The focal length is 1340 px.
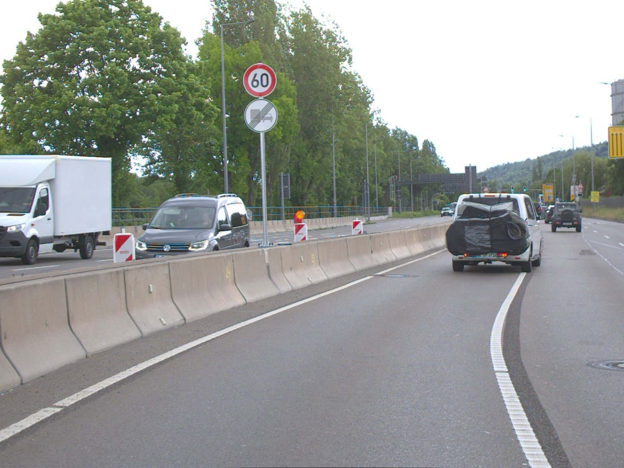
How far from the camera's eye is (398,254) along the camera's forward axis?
36.1 m

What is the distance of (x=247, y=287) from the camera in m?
20.6

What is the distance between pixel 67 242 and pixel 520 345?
24.4m

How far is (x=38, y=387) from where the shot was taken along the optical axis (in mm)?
11114

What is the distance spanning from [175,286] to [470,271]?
602 inches

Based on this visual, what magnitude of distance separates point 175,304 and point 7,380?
19.7 ft

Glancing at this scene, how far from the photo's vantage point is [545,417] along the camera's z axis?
32.7 ft

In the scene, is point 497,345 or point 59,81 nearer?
point 497,345

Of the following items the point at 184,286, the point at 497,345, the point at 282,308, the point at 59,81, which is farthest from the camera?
the point at 59,81

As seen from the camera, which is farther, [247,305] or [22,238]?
[22,238]

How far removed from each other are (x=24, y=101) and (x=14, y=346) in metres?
52.6

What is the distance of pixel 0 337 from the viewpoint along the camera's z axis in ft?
35.9

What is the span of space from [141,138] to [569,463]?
194ft

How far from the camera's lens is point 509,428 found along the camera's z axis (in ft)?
31.2

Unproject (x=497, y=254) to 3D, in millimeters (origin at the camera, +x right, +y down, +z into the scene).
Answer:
(4113, 439, 29559)

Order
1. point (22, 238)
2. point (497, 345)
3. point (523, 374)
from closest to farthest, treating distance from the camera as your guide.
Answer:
1. point (523, 374)
2. point (497, 345)
3. point (22, 238)

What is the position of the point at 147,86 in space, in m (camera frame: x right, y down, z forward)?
(-8.26, -7.32, 66.99)

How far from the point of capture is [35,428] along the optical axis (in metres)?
9.16

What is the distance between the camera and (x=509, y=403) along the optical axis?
34.8ft

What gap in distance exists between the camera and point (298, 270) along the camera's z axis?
24.5 m

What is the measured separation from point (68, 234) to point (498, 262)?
13277 mm

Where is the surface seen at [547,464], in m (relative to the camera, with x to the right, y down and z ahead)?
(1.44, 1.40, 8.17)

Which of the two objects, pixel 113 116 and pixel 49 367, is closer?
pixel 49 367
